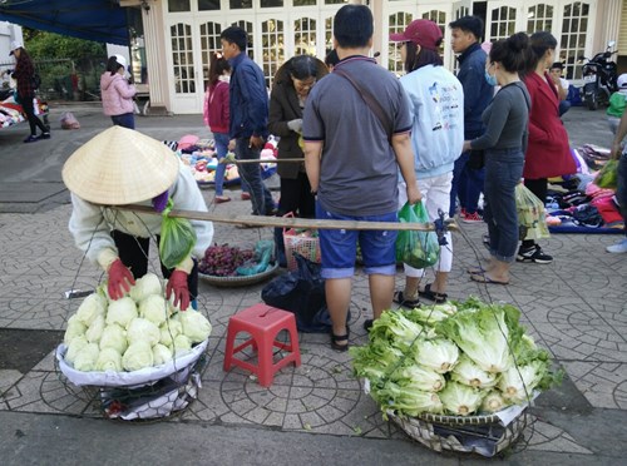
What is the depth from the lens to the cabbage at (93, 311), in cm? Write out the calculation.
Edge pixels: (78, 319), (105, 297)
Real span parallel to the image plane ≈ 18.6 cm
Span in the image = sqrt((105 - 78)^2 + (319 - 297)^2) = 35 px
Focal length ≈ 550 px
Depth = focal length * real span / span in the image = 550 * 18.6 / 35 = 292.3 cm
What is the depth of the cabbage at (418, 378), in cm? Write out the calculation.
Edge pixels: (391, 374), (445, 383)
Real span parallel to the image plane ≈ 25.0 cm
Span in the image = sqrt((445 - 391)^2 + (383 - 374)^2) = 55 px
Depth = focal length * real span / span in the image = 550 * 25.0 / 55 = 250.0 cm
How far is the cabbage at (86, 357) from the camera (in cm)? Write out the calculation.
Edge pixels: (91, 342), (82, 371)
Real span parallel to the image plane ≈ 14.3 cm
Span in the image = sqrt((91 - 82)^2 + (371 - 342)^2) = 30 px
Depth = focal length * real span / span in the image = 550 * 14.3 / 30 = 262.2 cm
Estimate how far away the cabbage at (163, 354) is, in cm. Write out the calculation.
Edge pixels: (160, 343), (160, 365)
Real span parallel to the image plane ≈ 10.6 cm
Span in the image = 365 - 343 = 22 px
Depth = focal length * real span / span in the image = 550 * 10.6 / 22 = 265.0 cm
